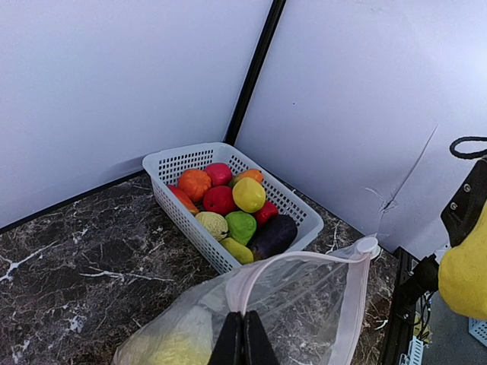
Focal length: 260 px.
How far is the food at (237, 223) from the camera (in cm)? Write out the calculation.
Physical span ≈ 6.6 cm
Opposite edges: (225, 216), (253, 233)
Span in the image = √((253 - 225)² + (233 - 216)²) = 33 px
Distance from the camera = focal length × physical span / span in the image = 260 × 6.6 / 33 = 52.0 cm
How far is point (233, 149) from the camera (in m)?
0.675
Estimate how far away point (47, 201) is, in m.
0.469
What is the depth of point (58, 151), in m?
0.439
